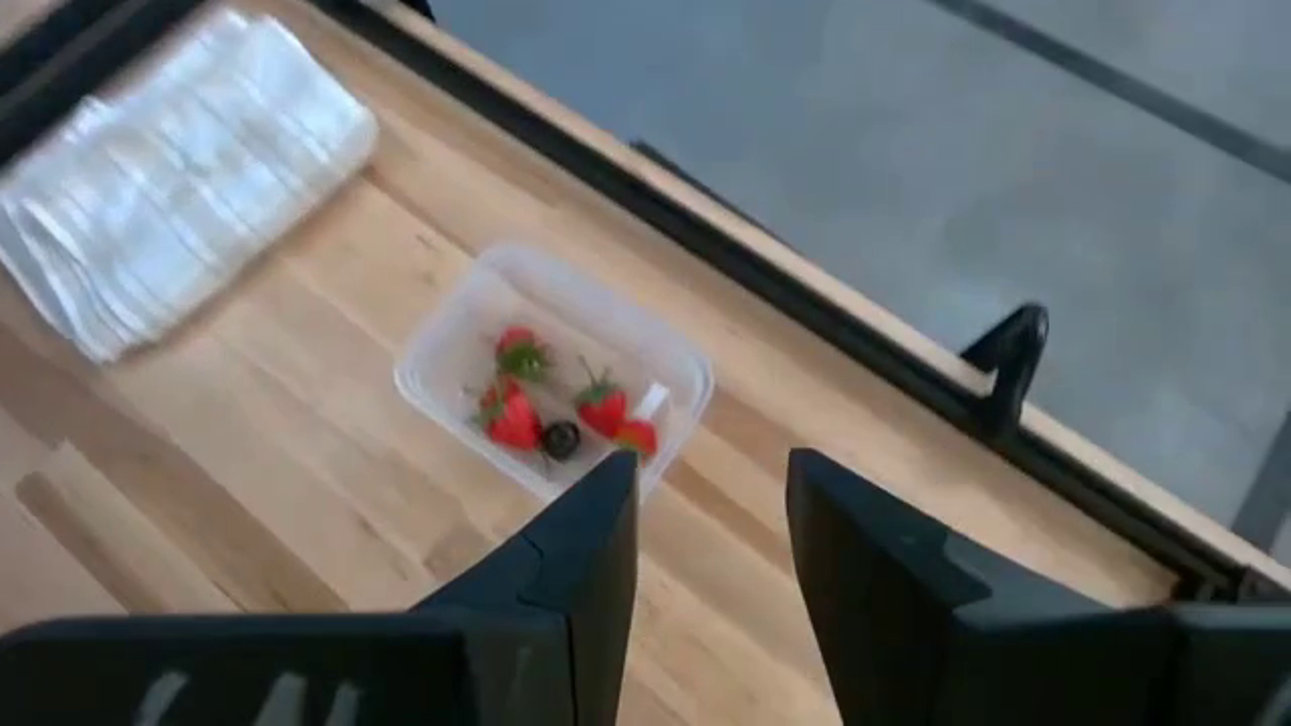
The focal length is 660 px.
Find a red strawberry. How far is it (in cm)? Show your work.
Location: (602, 400)
Edge pixels: (580, 392), (626, 413)
Span in the image = sqrt((626 - 580)**2 + (413 - 392)**2) = 51 px
Real span ~ 3.5 cm
Depth = focal length * real span / span in the image = 660 * 3.5 / 51 = 45.3 cm
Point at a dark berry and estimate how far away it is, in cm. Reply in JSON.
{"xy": [561, 436], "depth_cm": 42.9}
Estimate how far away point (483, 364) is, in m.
0.458
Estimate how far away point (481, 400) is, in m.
0.444
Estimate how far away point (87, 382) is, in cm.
46.2
